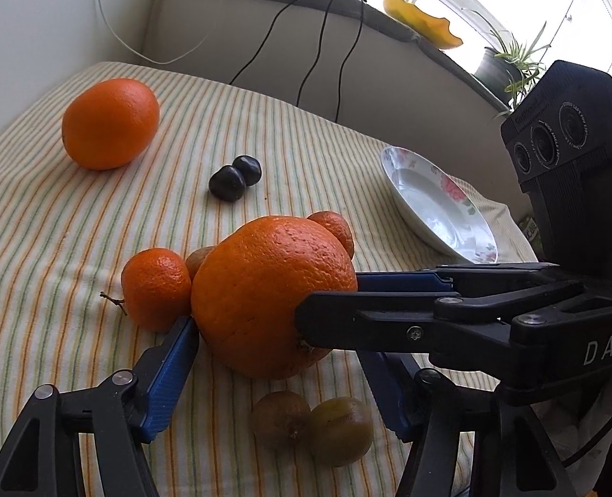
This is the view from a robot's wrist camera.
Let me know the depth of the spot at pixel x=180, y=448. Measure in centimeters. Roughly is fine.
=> 9 cm
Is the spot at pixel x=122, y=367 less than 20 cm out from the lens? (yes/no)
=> yes
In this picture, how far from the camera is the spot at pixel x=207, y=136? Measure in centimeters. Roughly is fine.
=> 24 cm
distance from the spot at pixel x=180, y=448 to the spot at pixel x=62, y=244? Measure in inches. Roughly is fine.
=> 5 in
